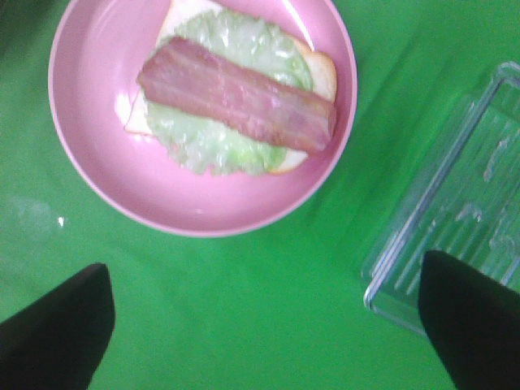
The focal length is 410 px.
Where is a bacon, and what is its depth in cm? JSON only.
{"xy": [187, 77], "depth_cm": 27.3}
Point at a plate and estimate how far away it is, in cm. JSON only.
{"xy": [103, 42], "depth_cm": 28.6}
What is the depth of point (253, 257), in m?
0.319
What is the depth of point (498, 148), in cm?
31.9
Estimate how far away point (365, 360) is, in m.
0.334
